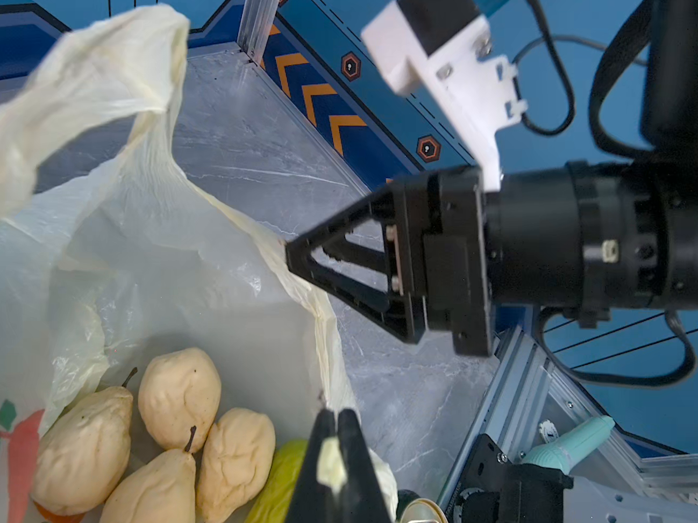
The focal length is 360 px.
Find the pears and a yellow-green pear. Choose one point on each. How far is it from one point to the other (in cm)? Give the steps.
Pears: pixel (168, 410), depth ≈ 29.0 cm
Yellow-green pear: pixel (280, 488), depth ≈ 28.8 cm
Gap in the image plane ≈ 10.7 cm
Depth gap = 29.0 − 28.8 = 0.2 cm
Total distance = √(gap in the image plane² + depth gap²) = √(10.7² + 0.2²) = 10.7 cm
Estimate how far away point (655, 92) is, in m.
0.128
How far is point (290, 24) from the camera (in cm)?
68.5
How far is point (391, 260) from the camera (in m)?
0.175
